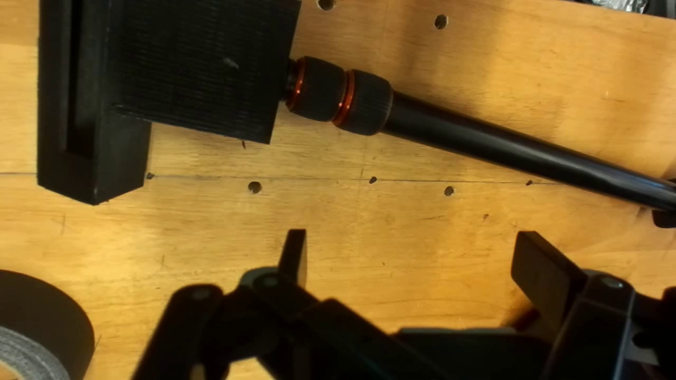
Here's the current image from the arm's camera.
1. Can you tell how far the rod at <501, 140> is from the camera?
That's 10.5 inches.
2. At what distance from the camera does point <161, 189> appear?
Estimated at 10.4 inches.
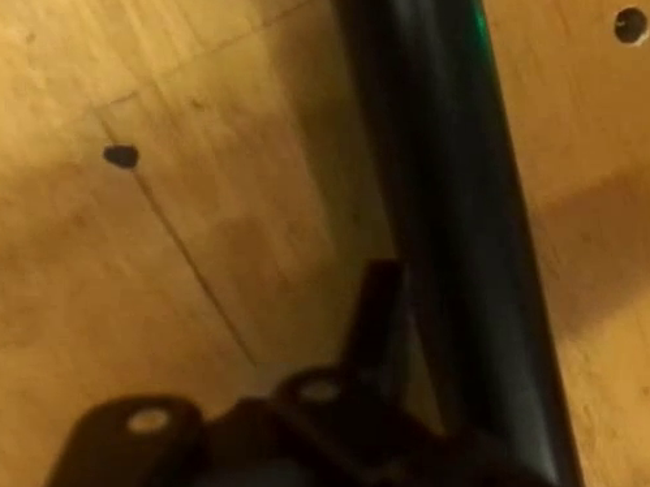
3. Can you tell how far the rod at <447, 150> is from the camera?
That's 6.9 inches.
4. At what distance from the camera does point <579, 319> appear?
Estimated at 9.6 inches.
